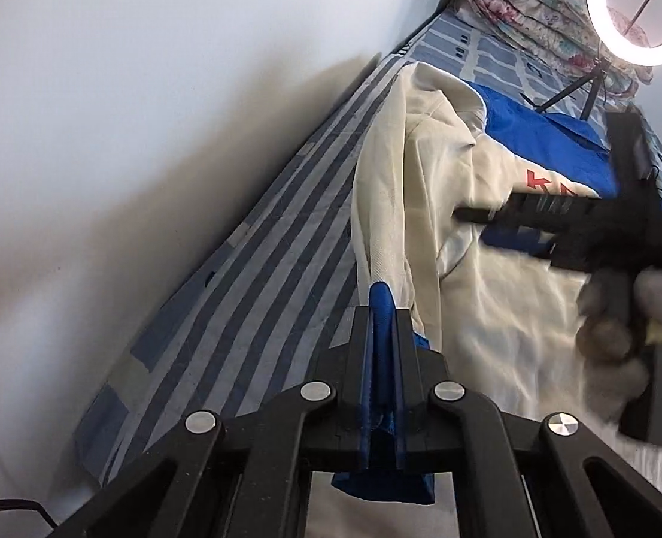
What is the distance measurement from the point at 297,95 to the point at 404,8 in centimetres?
41.3

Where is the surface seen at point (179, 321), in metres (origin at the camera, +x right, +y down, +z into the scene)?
(-0.111, 0.040, 0.254)

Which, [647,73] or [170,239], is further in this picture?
[647,73]

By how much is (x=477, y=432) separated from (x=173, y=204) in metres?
0.230

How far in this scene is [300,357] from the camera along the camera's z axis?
0.854 ft

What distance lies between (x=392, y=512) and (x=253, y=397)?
0.397ft

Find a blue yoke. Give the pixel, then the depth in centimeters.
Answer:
(546, 141), 53.7 centimeters

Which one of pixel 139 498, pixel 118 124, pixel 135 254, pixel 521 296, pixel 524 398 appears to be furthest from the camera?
pixel 521 296

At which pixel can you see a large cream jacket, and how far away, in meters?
[504, 302], 0.320 meters

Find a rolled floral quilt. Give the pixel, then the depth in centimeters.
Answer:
(528,9), 84.6 centimeters

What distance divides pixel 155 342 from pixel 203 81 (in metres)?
0.178

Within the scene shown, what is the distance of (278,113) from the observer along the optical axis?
0.327m

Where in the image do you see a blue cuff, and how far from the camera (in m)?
(381,305), 0.125 m

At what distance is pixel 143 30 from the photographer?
0.124 m

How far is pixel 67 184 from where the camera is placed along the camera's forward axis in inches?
5.16

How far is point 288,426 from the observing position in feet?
0.235

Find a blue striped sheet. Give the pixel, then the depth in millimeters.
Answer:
(270,218), 318 millimeters

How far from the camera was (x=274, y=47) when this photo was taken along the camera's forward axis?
247mm

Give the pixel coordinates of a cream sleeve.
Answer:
(384, 183)

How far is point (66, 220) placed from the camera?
0.460ft

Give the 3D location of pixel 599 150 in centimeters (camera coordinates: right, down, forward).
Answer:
(52.8, -22.4, 55.8)

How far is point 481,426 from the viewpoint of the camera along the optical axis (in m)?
0.066

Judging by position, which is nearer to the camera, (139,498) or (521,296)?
(139,498)
